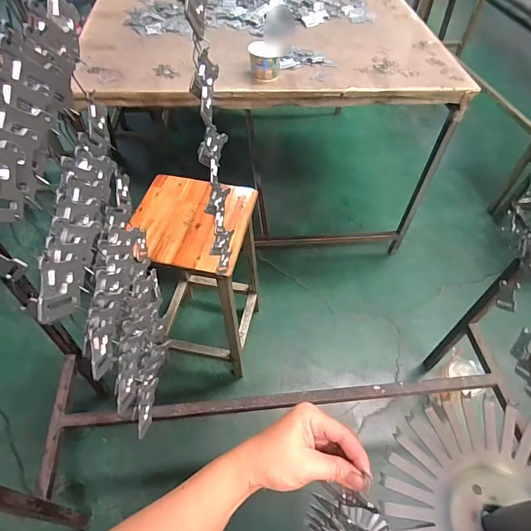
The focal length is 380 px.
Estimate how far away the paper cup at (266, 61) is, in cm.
112.2
